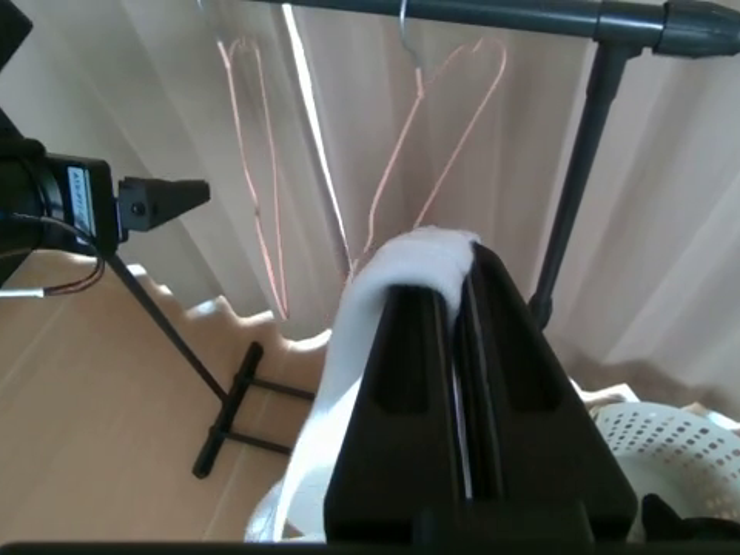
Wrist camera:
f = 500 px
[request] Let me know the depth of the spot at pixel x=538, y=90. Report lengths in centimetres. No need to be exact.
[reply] 67 cm
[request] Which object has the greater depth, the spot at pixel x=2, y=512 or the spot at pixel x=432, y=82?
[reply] The spot at pixel x=2, y=512
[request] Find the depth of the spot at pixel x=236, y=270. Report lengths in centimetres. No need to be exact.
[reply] 137 cm
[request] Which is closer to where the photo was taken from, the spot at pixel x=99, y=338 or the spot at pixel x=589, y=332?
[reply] The spot at pixel x=589, y=332
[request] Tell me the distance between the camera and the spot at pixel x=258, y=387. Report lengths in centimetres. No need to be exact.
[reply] 151 cm
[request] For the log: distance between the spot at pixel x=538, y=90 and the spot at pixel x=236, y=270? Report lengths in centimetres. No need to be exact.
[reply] 94 cm
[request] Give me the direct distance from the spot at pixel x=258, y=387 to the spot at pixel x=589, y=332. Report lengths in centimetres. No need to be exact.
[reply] 94 cm
